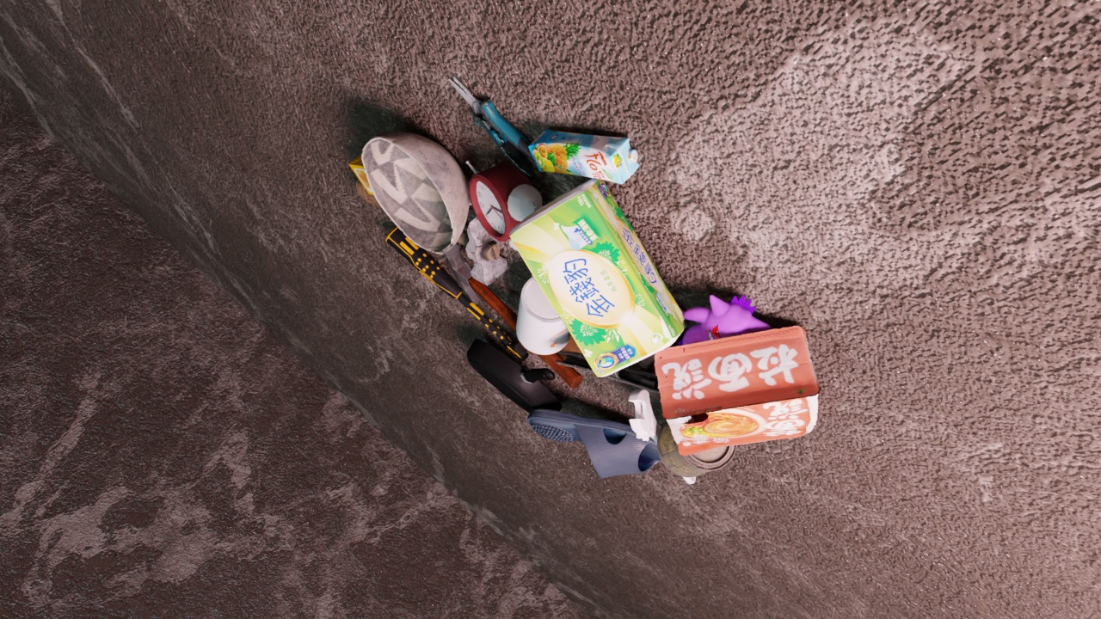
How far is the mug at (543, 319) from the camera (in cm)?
113.1
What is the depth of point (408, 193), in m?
1.030
